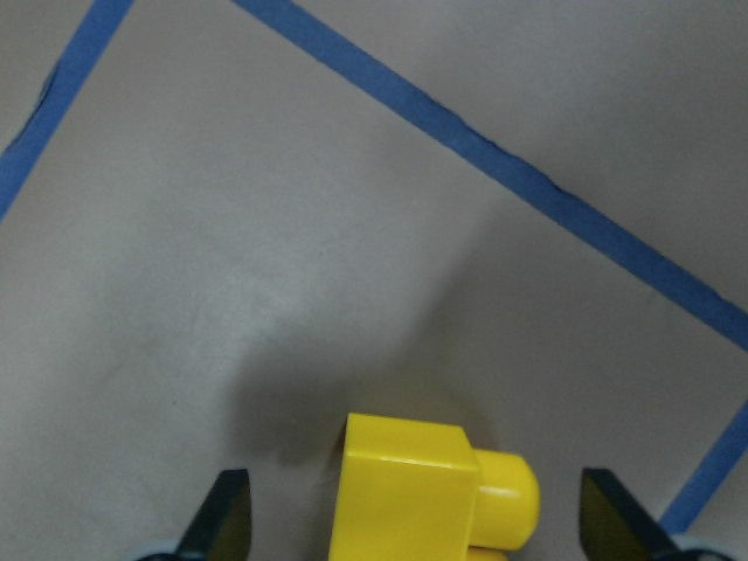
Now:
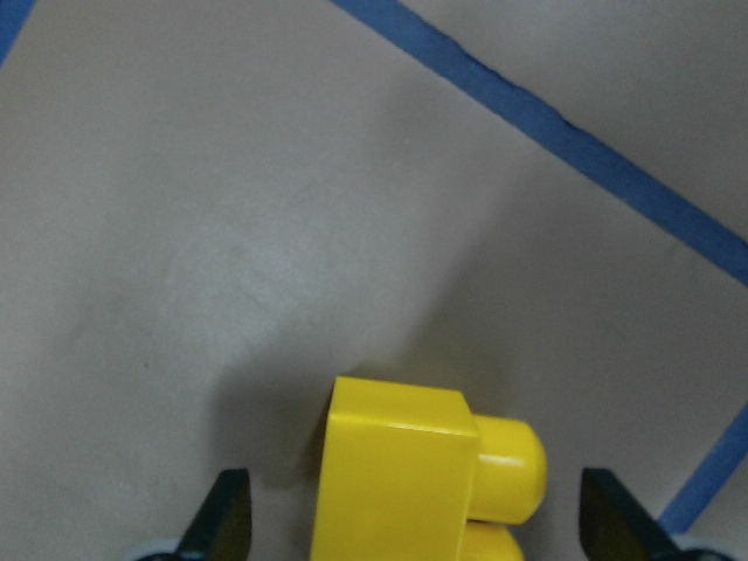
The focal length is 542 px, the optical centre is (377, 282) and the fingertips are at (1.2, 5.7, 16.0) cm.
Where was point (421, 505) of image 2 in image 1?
[427, 532]
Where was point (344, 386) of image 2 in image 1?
[356, 423]
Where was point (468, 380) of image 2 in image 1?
[465, 414]
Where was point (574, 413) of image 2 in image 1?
[564, 446]
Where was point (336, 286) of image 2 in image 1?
[349, 331]
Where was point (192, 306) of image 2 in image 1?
[218, 349]
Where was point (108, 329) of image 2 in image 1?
[140, 369]
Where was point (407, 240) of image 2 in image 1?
[413, 290]
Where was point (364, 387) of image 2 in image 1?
[374, 424]
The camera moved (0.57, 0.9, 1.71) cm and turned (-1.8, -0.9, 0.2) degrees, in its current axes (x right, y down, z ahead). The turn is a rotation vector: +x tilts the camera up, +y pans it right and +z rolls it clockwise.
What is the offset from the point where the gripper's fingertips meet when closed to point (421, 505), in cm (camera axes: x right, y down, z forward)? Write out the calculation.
Match in image 1: (427, 532)
Lens distortion: small
With the camera's turn undone = (427, 532) rotated by (1.8, 0.9, -0.2) degrees = (436, 512)
Disparity in x = 436 - 421 = 15 px
Pixels from centre = 436 - 377 = 59 px
Depth = (focal length * move right - pixels from centre * move ahead) / disparity = (542 * 0.57 - 59 * 1.71) / 15 = (308.94 - 100.89) / 15 = 208.05 / 15 = 13.9 cm
Right of the camera = (x - centre x) * depth / focal length = (421 - 377) * 13.9 / 542 = 1.1 cm
Down from the camera = (y - centre y) * depth / focal length = (505 - 282) * 13.9 / 542 = 5.7 cm
From the fingertips = (right, down, depth) - fingertips = (1.1, 5.7, 13.9) - (1.2, 5.7, 16.0) = (-0.1, 0.0, -2.1) cm
Between the fingers? yes
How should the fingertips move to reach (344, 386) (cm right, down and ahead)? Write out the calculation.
Match in image 1: (356, 423)
Lens distortion: small
With the camera's turn undone = (356, 423) rotated by (1.8, 0.9, -0.2) degrees = (365, 405)
Disparity in x = 365 - 344 = 21 px
Pixels from centre = 365 - 377 = -12 px
Depth = (focal length * move right - pixels from centre * move ahead) / disparity = (542 * 0.57 - (-12) * 1.71) / 21 = (308.94 - (-20.52)) / 21 = 329.46 / 21 = 15.7 cm
Right of the camera = (x - centre x) * depth / focal length = (344 - 377) * 15.7 / 542 = -1.0 cm
Down from the camera = (y - centre y) * depth / focal length = (386 - 282) * 15.7 / 542 = 3.0 cm
From the fingertips = (right, down, depth) - fingertips = (-1.0, 3.0, 15.7) - (1.2, 5.7, 16.0) = (-2.2, -2.7, -0.3) cm
Between the fingers? no
